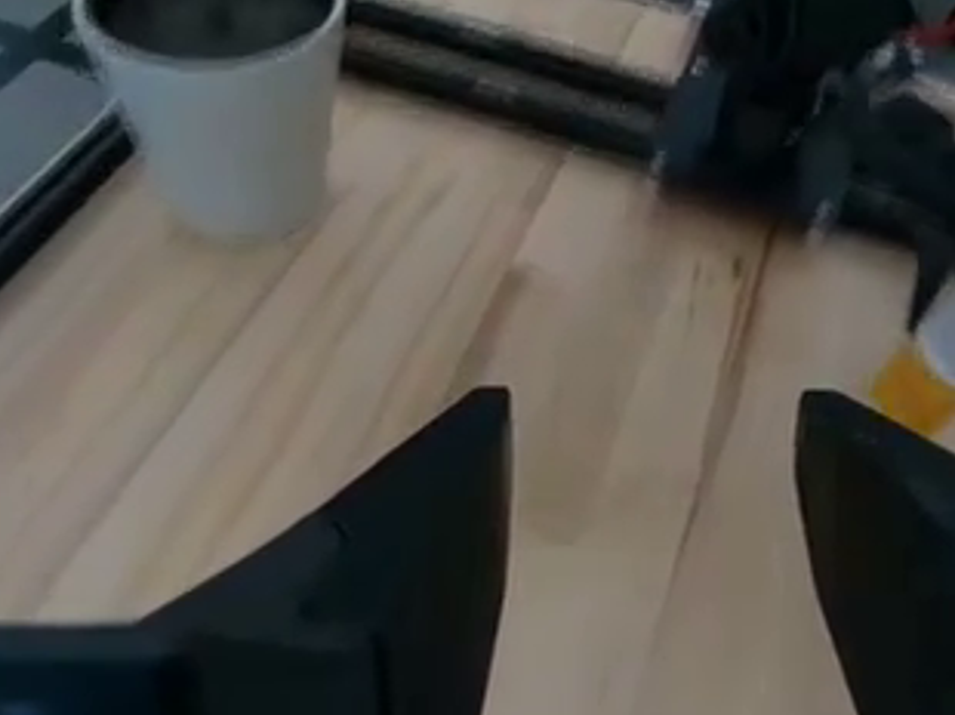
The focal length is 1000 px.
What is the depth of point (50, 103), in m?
1.868
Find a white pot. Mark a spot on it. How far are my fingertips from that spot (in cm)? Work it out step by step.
Where the fingertips would meet: at (672, 446), depth ≈ 11.0 cm
White pot: at (226, 118), depth ≈ 49.6 cm
Forward = object depth − fingertip depth = 49.6 − 11.0 = 38.6 cm
Right of the fingertips ≈ -18.6 cm
Down from the fingertips ≈ -9.5 cm
Distance = √(forward² + right² + down²) = √(38.6² + (-18.6)² + (-9.5)²) = 43.9 cm
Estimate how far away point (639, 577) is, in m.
0.471
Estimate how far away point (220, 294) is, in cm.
55.4
